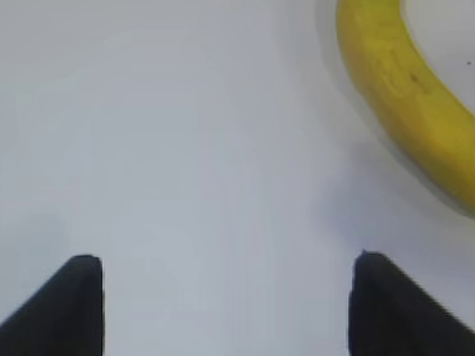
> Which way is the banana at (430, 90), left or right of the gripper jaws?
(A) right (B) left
(A) right
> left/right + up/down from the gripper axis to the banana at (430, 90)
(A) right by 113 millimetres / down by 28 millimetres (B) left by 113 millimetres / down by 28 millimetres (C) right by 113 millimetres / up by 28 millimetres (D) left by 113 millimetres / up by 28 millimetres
(A) right by 113 millimetres / down by 28 millimetres
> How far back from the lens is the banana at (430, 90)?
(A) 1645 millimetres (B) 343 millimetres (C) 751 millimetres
(B) 343 millimetres
